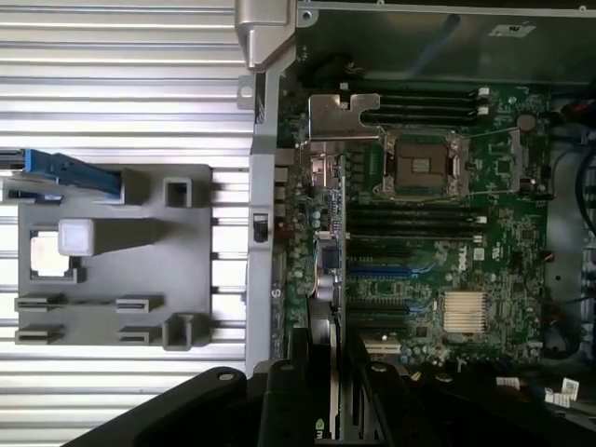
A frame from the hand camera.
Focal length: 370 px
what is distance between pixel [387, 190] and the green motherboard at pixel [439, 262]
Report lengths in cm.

9.6

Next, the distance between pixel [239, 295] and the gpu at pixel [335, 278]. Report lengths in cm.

29.3

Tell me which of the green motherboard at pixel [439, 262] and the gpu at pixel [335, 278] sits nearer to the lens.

gpu

